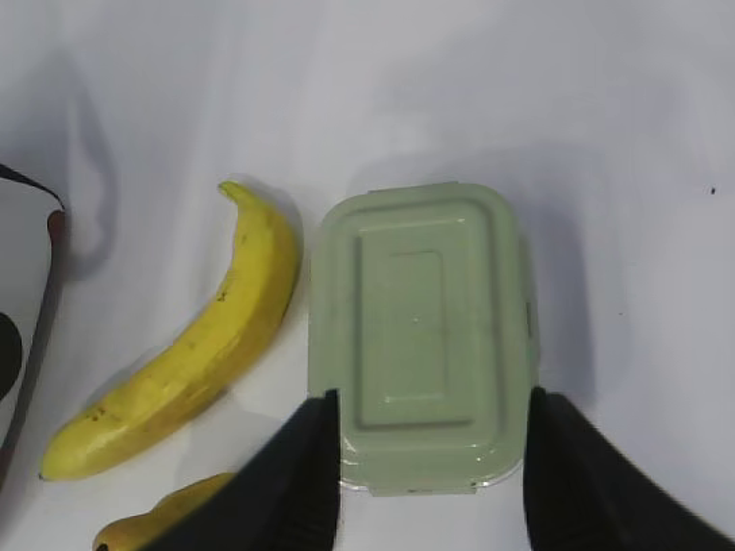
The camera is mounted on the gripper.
Query: Could you tell me the width of the lunch box at pixel (416, 332), in m?
Result: roughly 0.107 m
Query: Range to the lunch box at pixel (416, 332), in m?
Result: roughly 0.304 m
Query: Distance, the banana at pixel (189, 365) to the lunch box at pixel (416, 332), in m?
Result: roughly 0.128 m
